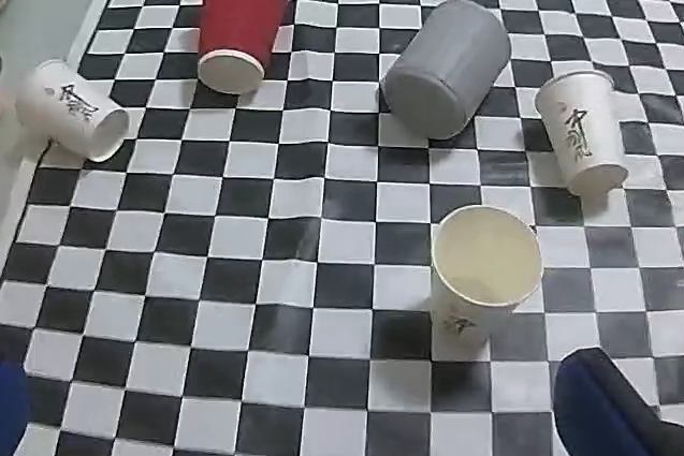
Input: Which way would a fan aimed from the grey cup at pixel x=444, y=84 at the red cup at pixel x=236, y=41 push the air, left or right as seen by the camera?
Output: left
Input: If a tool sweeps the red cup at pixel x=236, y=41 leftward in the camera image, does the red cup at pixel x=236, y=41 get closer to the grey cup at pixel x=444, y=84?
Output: no
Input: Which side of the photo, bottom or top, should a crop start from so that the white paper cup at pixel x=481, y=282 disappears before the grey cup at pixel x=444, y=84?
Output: bottom
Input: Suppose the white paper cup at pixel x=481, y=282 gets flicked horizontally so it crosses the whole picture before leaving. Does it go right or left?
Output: left
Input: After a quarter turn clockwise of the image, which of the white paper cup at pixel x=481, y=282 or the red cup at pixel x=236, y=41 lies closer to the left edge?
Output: the white paper cup
